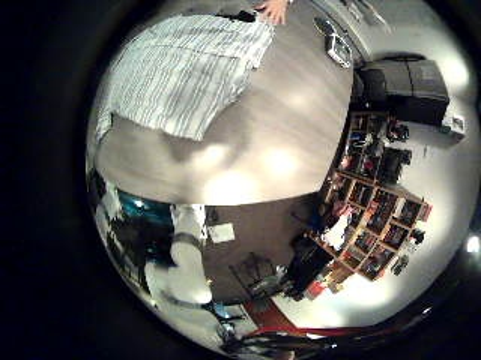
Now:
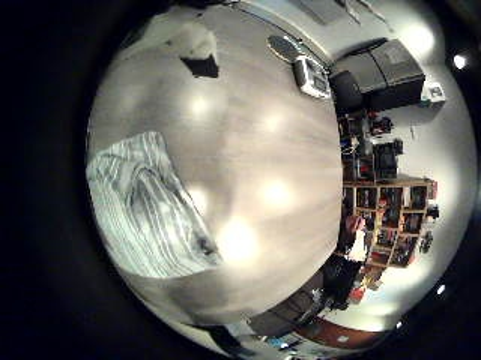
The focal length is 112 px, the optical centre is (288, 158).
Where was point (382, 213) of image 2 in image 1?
[370, 214]
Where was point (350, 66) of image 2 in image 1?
[385, 68]
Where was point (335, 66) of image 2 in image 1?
[372, 64]
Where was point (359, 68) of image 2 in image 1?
[393, 72]
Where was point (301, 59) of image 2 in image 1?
[333, 35]
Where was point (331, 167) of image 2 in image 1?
[335, 112]
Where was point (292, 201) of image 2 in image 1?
[298, 105]
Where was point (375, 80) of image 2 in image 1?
[403, 86]
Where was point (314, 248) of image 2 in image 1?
[301, 163]
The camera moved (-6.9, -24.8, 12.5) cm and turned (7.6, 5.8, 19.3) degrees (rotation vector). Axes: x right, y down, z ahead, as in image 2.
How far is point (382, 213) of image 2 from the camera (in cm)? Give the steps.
Same point in image 1: (370, 214)
Lens distortion: too large to triangulate
Estimated depth ≈ 129.8 cm
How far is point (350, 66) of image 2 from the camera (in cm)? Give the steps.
Same point in image 1: (385, 68)
Lens distortion: too large to triangulate
Estimated depth ≈ 121.8 cm
